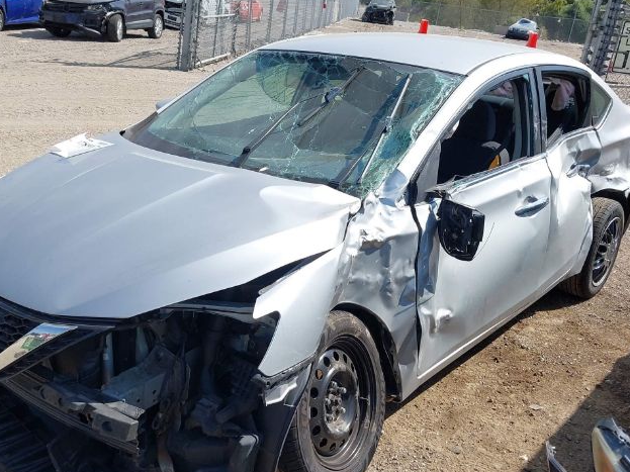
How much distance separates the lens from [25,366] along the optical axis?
253 centimetres

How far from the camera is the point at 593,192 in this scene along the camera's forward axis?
5.05m

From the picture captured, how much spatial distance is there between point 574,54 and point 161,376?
41.2 meters

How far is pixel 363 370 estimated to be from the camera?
3196 mm

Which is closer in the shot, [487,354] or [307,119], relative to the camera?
[307,119]

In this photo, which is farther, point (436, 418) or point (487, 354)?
point (487, 354)

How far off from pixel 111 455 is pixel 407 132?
6.40 ft

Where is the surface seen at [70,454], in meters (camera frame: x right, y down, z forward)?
(-0.90, 0.80, 2.61)

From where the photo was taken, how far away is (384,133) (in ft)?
11.5

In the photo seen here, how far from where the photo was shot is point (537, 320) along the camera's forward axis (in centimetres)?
523

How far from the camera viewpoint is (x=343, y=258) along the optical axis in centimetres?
290

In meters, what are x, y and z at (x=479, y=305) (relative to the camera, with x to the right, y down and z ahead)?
(0.84, 0.36, 3.76)

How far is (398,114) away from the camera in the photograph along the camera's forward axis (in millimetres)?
3593

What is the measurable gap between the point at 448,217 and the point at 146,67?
1325 centimetres

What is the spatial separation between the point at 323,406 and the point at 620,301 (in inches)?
141

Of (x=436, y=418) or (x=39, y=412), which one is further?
(x=436, y=418)

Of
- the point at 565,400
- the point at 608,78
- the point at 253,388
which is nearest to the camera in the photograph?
the point at 253,388

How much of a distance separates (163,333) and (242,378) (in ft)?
1.13

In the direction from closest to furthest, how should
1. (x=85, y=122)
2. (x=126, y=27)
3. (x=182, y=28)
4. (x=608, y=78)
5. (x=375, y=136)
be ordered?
(x=375, y=136) < (x=85, y=122) < (x=608, y=78) < (x=182, y=28) < (x=126, y=27)

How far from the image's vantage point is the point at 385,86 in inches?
148

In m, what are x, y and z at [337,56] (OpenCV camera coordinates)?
(0.12, -0.99, 4.03)

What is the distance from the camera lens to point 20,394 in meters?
2.61

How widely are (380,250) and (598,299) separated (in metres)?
3.26
